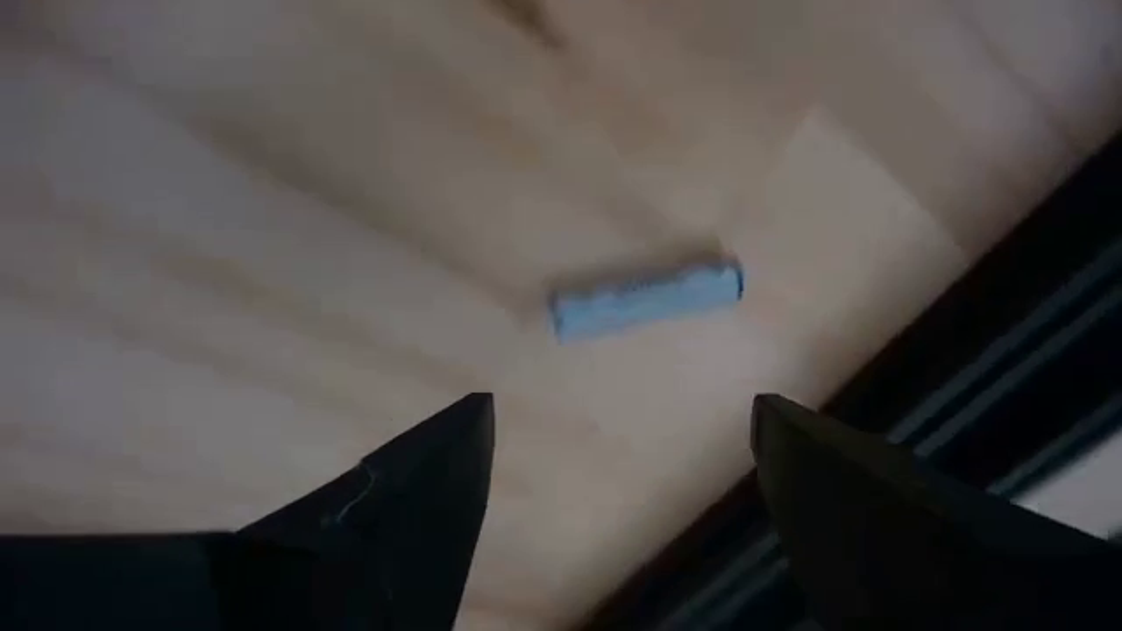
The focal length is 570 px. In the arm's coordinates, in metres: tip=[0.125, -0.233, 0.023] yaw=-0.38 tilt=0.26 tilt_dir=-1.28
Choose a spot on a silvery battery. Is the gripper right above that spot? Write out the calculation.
Silvery battery: pixel (647, 300)
Spot straight below the gripper: (588, 327)
Offset right in the image ≈ 0.014 m
Offset up in the image ≈ 0.006 m
Image right, in the arm's axes = (cos(yaw), sin(yaw)) = (cos(-0.38), sin(-0.38)) = (0.929, -0.371)
Image up, in the arm's axes = (-sin(yaw), cos(yaw)) = (0.371, 0.929)
Move = offset right * image right + offset up * image up = 0.014 * (0.929, -0.371) + 0.006 * (0.371, 0.929) = (0.015, 0.000) m
New position = tip + move = (0.125, -0.233) + (0.015, 0.000) = (0.140, -0.233) m
Length of the move = sqrt(0.015^2 + 0.000^2) = 0.015 m
Lined up (within 0.02 m)? 0.015 < 0.02, so yes
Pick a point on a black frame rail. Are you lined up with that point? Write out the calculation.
Black frame rail: pixel (982, 437)
Spot straight below the gripper: (588, 327)
Offset right in the image ≈ 0.113 m
Offset up in the image ≈ -0.041 m
Image right, in the arm's axes = (cos(yaw), sin(yaw)) = (cos(-0.38), sin(-0.38)) = (0.929, -0.371)
Image up, in the arm's axes = (-sin(yaw), cos(yaw)) = (0.371, 0.929)
Move = offset right * image right + offset up * image up = 0.113 * (0.929, -0.371) + (-0.041) * (0.371, 0.929) = (0.090, -0.080) m
New position = tip + move = (0.125, -0.233) + (0.090, -0.080) = (0.215, -0.313) m
Length of the move = sqrt(0.090^2 + (-0.080)^2) = 0.120 m
Lined up (within 0.02 m)? 0.120 >= 0.02, so no
